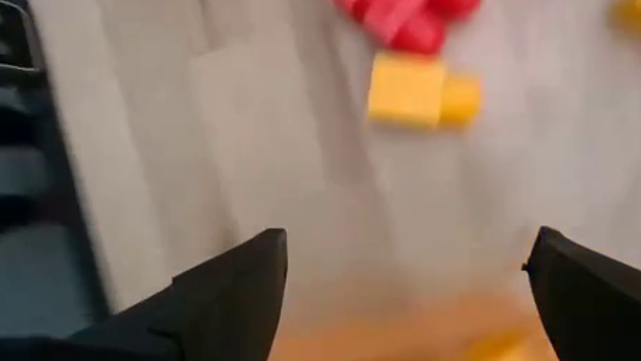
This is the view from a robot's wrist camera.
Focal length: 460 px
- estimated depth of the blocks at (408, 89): 23.9 cm
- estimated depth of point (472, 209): 26.1 cm
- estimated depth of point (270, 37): 27.6 cm
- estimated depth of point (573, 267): 8.1 cm
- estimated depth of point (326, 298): 28.1 cm
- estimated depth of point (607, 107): 24.1 cm
